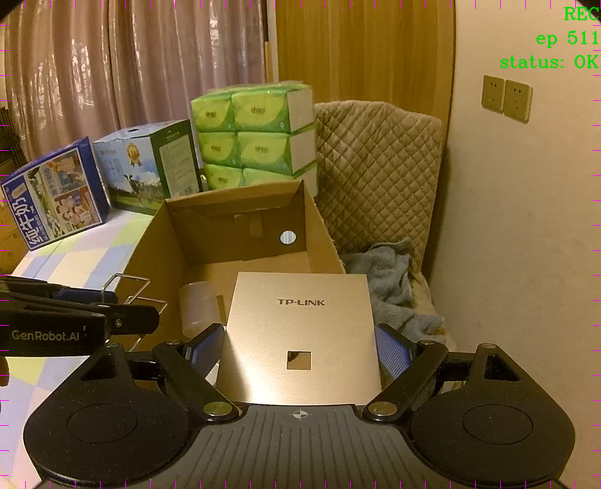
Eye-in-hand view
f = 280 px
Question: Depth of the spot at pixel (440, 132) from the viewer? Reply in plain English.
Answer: 643 mm from the camera.

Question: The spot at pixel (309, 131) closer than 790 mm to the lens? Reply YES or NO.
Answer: YES

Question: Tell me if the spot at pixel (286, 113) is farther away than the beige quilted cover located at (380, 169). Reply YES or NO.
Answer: NO

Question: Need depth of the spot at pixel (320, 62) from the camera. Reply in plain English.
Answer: 565 mm or so.

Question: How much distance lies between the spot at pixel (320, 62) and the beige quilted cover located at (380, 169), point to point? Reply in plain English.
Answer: roughly 318 mm

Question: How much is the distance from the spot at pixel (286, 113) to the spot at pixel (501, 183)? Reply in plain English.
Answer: Looks like 518 mm.

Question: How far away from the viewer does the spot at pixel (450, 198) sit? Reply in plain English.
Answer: Somewhere near 767 mm.

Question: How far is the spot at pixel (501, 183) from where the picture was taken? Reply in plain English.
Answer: 528 mm.

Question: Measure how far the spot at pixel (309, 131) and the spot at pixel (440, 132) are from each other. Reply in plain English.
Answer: They're about 404 mm apart.

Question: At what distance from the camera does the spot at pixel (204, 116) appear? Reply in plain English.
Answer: 528 mm.

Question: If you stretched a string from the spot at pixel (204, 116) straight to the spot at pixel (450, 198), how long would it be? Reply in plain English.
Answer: About 722 mm apart.

